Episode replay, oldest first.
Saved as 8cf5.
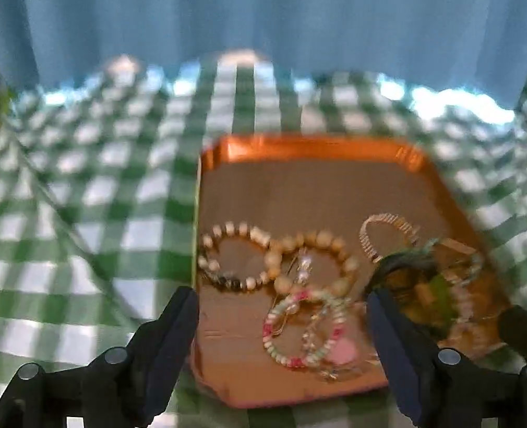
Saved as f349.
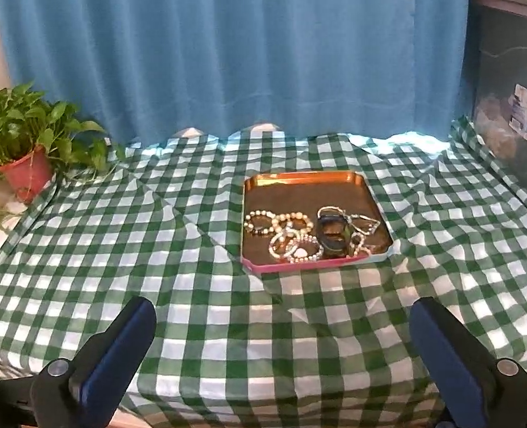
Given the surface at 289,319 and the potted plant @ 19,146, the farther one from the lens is the potted plant @ 19,146.
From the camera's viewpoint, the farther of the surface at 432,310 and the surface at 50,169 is the surface at 50,169.
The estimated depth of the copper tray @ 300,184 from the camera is 0.68 meters.
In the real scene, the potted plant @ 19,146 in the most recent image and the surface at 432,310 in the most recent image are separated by 0.84 meters, point to point.
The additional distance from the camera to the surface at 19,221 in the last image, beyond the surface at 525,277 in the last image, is 0.17 meters.
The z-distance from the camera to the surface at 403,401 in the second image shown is 0.35 meters.
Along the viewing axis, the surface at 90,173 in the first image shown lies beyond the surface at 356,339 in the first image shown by 0.10 meters.
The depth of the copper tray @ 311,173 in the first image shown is 0.32 meters.
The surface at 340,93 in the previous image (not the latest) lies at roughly 0.43 meters from the camera.
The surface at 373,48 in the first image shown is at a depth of 0.41 meters.
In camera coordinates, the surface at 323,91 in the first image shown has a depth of 0.43 meters.
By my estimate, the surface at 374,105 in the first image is 0.41 meters from the camera.
